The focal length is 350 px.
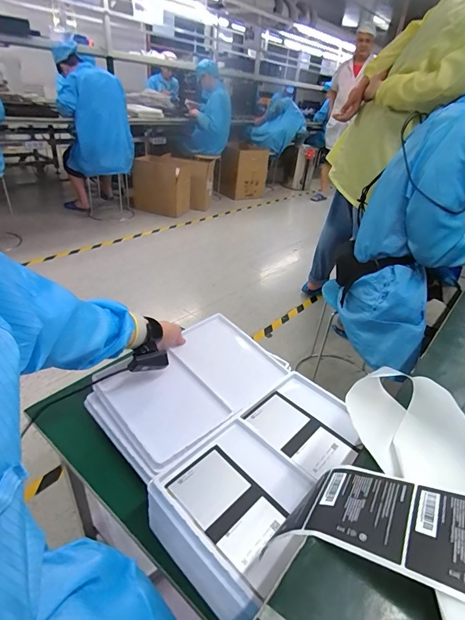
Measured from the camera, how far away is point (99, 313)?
531 millimetres

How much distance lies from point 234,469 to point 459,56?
1356 millimetres

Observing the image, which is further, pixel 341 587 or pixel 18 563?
pixel 341 587

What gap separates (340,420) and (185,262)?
210.7 centimetres

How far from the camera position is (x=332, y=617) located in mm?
250

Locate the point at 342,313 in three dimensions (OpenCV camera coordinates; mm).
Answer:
(365, 11, 1153)

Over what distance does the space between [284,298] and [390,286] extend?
116.2cm

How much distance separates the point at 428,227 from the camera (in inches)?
35.07

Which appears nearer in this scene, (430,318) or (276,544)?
(276,544)

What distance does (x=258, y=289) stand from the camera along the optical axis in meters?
2.273

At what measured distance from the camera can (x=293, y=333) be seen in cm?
182.9

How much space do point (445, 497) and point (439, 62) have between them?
52.33 inches

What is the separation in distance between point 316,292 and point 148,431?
169.1 centimetres

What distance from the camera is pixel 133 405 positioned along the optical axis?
24.70 inches

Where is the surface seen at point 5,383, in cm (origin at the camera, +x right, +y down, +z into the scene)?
(-14.0, 4.5, 21.8)

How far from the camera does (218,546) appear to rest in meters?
0.403

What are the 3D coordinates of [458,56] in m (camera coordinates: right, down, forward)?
(0.700, -0.784, 1.068)

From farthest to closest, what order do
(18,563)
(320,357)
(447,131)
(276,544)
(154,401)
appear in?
(320,357), (447,131), (154,401), (276,544), (18,563)

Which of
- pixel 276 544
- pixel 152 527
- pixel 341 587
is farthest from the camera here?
pixel 152 527

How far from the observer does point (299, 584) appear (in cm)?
26.6

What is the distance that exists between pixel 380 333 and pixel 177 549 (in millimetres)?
822

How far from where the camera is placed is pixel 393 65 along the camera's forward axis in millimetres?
1381

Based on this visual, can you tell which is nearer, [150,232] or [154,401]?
[154,401]
